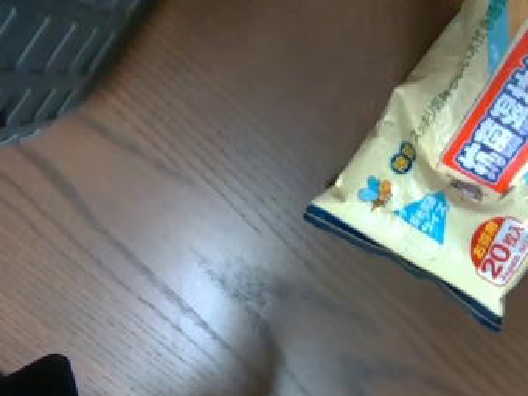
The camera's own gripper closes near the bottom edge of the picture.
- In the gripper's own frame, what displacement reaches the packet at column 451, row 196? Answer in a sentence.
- Go 7.6 centimetres right, 4.4 centimetres down and 18.2 centimetres forward.
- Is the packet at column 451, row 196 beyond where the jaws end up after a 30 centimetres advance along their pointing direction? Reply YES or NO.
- NO
